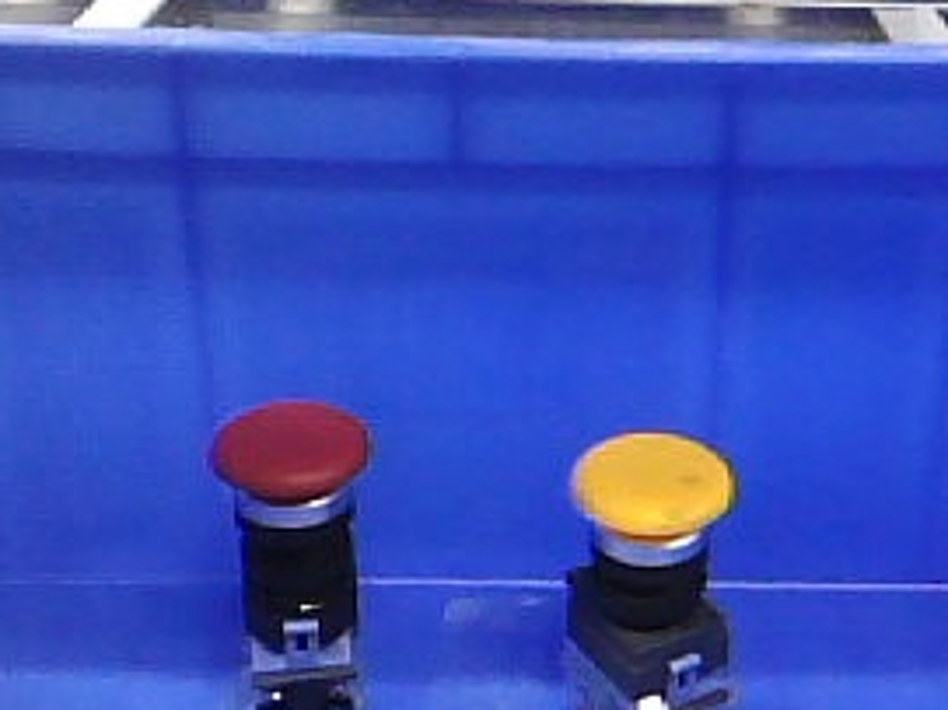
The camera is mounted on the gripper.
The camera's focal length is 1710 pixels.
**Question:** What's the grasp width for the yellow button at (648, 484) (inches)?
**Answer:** That'd be about 1.5 in.

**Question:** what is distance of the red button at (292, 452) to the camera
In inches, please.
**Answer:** 15.9 in from the camera.

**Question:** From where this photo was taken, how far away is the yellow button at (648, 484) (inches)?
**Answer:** Roughly 15.5 in from the viewpoint.

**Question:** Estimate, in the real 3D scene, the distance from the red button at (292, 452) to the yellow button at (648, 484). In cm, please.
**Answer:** I'd say 8.5 cm.

